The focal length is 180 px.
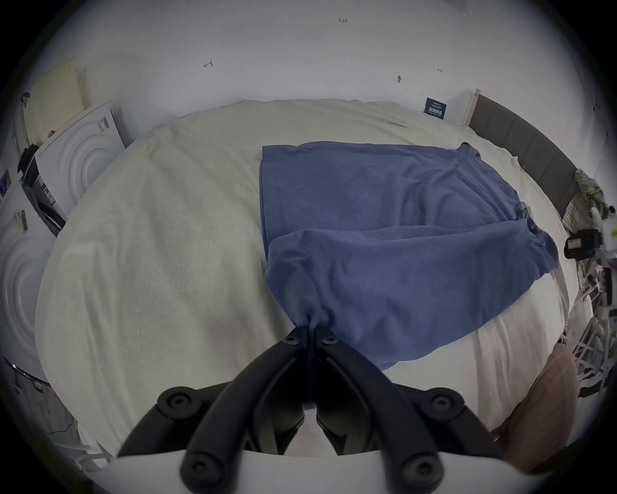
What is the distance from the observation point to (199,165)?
270 millimetres

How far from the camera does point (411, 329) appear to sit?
130 mm

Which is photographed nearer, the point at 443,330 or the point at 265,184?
the point at 443,330

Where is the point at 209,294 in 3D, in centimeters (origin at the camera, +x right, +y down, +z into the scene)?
(-9.4, 4.4, 15.3)

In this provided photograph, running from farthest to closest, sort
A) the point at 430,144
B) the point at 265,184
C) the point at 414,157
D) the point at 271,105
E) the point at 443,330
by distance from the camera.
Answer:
1. the point at 271,105
2. the point at 430,144
3. the point at 414,157
4. the point at 265,184
5. the point at 443,330

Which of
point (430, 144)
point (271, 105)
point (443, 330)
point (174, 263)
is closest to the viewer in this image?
point (443, 330)

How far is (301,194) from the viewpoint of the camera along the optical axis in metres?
0.22

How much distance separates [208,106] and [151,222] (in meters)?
0.88

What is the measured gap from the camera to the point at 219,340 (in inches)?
5.20

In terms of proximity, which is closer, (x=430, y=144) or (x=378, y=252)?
(x=378, y=252)

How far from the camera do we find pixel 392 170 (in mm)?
261

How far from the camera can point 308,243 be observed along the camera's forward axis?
0.526ft

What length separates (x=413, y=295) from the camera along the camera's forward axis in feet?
0.47

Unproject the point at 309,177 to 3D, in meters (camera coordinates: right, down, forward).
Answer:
(0.001, -0.097, 0.242)

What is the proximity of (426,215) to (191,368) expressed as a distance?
30.9cm

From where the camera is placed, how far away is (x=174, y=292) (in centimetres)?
15.1

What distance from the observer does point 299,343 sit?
0.09m

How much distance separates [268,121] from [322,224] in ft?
1.30

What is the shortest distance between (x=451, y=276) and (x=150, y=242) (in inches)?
14.08

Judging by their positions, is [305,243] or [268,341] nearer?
[268,341]

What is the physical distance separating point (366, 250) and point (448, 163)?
1.100 ft

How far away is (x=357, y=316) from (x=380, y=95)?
3.643 ft

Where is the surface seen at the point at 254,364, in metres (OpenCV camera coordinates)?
(-0.023, 0.050, 0.066)
